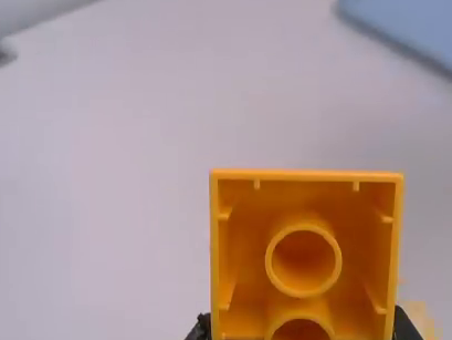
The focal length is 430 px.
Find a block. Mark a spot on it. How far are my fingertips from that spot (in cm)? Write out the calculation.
Where the fingertips would meet: at (277, 338), depth ≈ 9.5 cm
Block: at (306, 240), depth ≈ 8.3 cm
Forward = object depth - fingertip depth = 8.3 - 9.5 = -1.2 cm
Right of the fingertips ≈ 0.5 cm
Down from the fingertips ≈ -2.3 cm
Distance = √(forward² + right² + down²) = √((-1.2)² + 0.5² + (-2.3)²) = 2.6 cm
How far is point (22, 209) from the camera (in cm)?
28.6
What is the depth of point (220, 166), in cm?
34.5
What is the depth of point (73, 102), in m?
0.356
